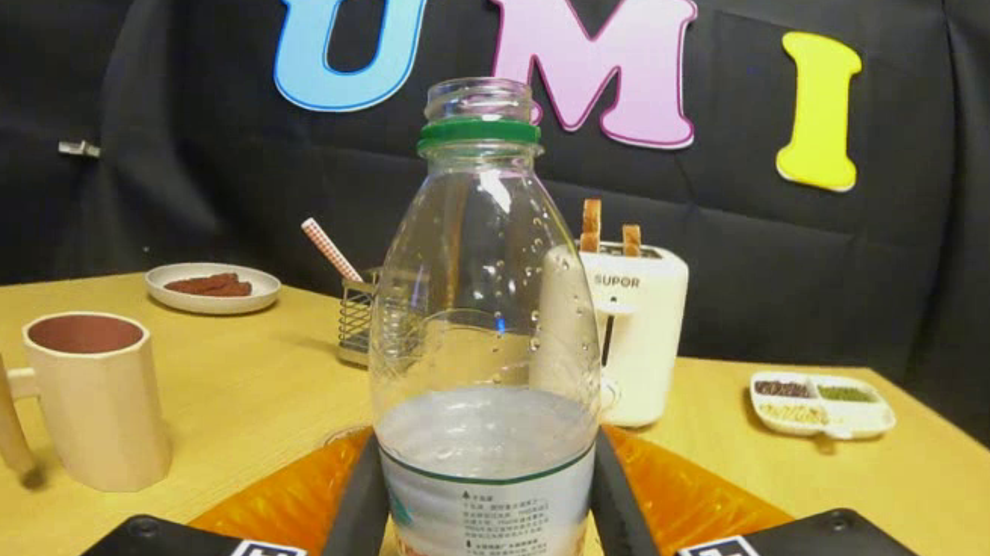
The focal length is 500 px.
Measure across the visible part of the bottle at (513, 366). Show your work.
Physical span ≈ 5.4 cm
Edges: (370, 380), (599, 359)
Span in pixels = √((599 - 370)² + (380 - 359)²) = 230 px
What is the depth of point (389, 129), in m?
0.776
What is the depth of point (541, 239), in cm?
11.1
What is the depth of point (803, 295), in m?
0.657
